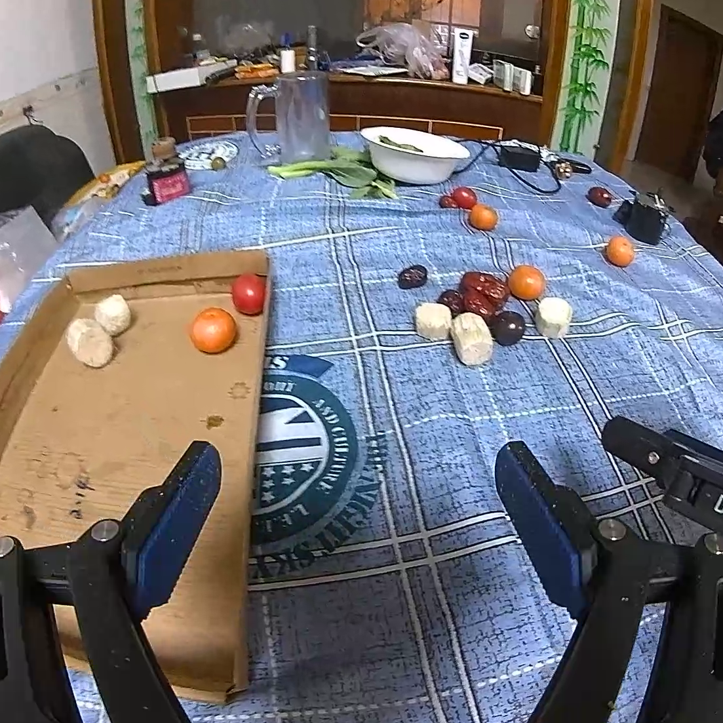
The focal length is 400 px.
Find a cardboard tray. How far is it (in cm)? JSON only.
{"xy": [63, 442], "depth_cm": 20.8}
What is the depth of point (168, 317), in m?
0.305
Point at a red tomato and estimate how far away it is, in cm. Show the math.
Pixel: (249, 288)
Opposite edges: (248, 273), (248, 314)
Apparent size = 314 − 273 = 41 px
True size ≈ 3.2 cm
Distance = focal length × true size / apparent size = 400 × 3.2 / 41 = 31.2 cm
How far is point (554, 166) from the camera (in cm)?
61.2
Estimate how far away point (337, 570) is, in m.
0.173
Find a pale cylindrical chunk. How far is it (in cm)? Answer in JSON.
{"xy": [89, 341], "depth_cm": 24.5}
